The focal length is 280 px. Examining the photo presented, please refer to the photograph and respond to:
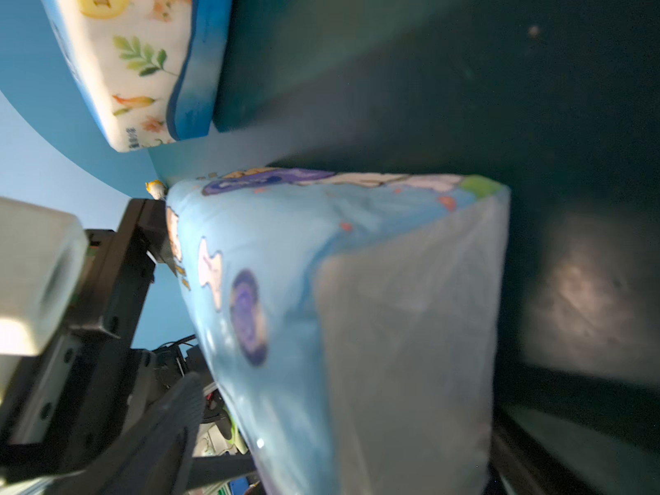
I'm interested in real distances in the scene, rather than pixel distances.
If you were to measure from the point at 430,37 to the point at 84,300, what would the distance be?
169 millimetres

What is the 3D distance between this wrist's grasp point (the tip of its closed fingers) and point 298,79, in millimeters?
112

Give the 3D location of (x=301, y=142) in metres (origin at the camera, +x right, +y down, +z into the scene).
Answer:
(-0.013, -0.044, 0.123)

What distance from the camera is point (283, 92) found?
4.80 inches

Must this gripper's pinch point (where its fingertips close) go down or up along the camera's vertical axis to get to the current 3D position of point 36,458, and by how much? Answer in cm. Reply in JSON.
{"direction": "down", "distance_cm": 2.8}

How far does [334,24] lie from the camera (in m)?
0.089

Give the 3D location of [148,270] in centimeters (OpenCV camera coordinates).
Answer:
(-11.5, 1.3, 17.0)

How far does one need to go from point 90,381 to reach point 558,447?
17.8cm

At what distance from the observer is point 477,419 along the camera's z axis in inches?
2.72

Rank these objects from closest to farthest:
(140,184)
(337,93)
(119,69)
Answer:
(337,93)
(119,69)
(140,184)

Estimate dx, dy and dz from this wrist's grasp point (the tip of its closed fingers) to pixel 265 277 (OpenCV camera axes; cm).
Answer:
(-0.9, -4.1, -4.1)

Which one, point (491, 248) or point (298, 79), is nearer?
point (491, 248)

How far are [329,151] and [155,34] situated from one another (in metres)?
0.095

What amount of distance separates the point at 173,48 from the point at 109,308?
4.84 inches

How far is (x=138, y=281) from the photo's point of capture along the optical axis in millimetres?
159

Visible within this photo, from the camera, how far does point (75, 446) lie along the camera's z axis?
0.114 meters

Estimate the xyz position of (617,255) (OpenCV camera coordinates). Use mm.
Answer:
(56, 1, 57)

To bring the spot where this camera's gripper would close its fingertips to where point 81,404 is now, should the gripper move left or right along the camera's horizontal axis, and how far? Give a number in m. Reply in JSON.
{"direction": "left", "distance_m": 0.106}

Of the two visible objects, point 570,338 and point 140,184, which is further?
point 140,184

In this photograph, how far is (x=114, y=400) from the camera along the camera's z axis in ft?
0.468

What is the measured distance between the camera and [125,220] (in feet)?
0.495

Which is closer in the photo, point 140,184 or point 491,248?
point 491,248

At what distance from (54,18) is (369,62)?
140mm

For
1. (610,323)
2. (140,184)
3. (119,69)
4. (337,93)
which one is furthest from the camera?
(140,184)

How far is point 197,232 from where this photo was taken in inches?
3.29

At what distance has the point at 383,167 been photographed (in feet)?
0.305

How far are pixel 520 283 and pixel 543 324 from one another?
1.0cm
